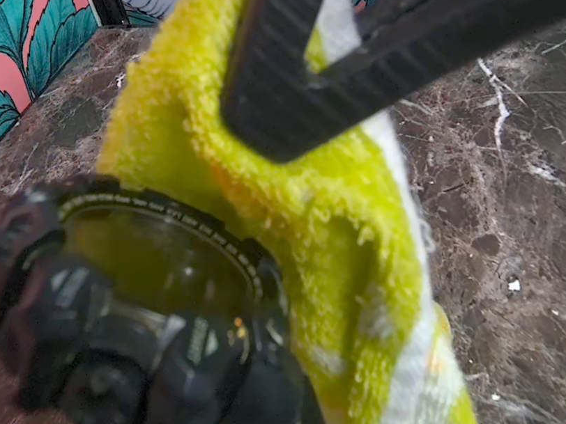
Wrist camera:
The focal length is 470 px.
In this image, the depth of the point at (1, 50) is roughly 52.0 cm.
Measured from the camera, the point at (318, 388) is 9.8 cm away.
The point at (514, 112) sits 39.3 cm from the camera.
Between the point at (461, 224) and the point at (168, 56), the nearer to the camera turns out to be the point at (168, 56).
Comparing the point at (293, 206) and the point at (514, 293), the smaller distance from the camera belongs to the point at (293, 206).
